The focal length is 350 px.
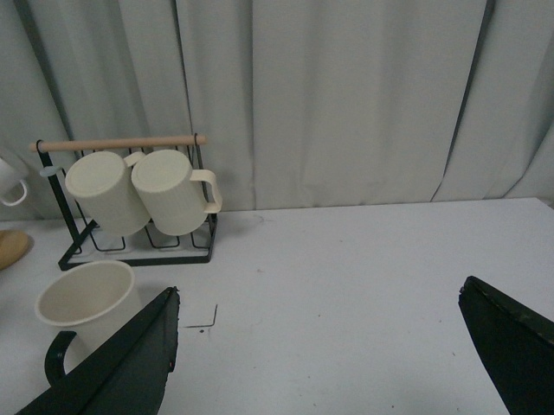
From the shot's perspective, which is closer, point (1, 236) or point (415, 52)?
point (415, 52)

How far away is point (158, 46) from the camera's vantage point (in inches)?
17.97

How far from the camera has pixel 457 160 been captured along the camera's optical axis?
58.5 cm

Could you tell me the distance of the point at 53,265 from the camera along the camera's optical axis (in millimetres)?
528

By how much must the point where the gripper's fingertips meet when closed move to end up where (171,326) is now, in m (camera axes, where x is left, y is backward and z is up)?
(0.037, 0.007, -0.009)

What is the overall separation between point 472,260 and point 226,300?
0.362 meters

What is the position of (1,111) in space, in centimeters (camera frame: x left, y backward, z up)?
(40.8, -50.5, 14.9)

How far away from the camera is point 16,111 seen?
0.505 metres

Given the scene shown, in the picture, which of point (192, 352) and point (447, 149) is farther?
point (447, 149)

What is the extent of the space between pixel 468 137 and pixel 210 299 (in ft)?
1.559

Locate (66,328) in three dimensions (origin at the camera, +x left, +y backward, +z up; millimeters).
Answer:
(192, -310, -106)

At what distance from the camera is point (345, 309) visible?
1.420ft

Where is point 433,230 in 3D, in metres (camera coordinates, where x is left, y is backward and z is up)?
(-0.262, -0.577, -0.032)

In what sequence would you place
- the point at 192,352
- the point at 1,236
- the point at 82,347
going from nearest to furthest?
the point at 82,347 → the point at 192,352 → the point at 1,236

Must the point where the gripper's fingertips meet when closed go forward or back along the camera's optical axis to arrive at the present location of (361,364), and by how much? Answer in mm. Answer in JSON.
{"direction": "forward", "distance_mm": 265}

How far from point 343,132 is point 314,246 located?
0.188m

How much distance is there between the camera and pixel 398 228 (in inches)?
22.94

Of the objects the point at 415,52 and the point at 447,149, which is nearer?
the point at 415,52

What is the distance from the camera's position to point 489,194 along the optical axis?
0.647 m

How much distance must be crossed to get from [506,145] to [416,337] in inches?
15.00

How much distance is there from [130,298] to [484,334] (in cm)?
33.7

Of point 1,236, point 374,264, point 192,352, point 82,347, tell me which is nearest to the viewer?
point 82,347

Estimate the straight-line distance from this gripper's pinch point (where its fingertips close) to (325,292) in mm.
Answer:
373

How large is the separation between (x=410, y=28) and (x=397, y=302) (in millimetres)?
369

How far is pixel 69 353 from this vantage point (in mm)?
328

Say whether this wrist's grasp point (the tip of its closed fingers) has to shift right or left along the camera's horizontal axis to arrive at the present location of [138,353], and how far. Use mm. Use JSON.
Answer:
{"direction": "left", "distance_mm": 38}

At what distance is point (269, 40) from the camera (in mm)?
462
